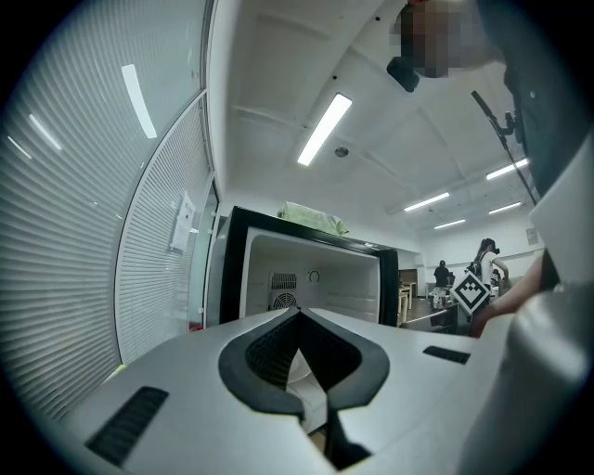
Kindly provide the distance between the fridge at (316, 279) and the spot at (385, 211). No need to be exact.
5.3 meters.

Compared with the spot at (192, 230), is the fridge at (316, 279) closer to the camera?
Yes.

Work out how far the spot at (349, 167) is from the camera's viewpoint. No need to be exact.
3.1 meters.

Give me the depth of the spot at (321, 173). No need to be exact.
3.3 meters.

